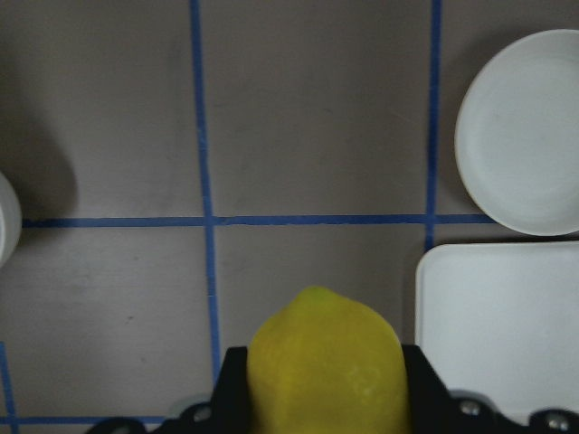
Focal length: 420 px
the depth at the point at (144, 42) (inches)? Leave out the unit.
16.3
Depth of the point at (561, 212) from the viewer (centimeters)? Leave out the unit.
44.2
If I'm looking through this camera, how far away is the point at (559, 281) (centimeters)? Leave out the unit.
46.4
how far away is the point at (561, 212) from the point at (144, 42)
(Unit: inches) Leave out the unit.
18.3
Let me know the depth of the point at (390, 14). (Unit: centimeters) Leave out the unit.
41.2
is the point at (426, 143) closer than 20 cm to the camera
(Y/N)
N
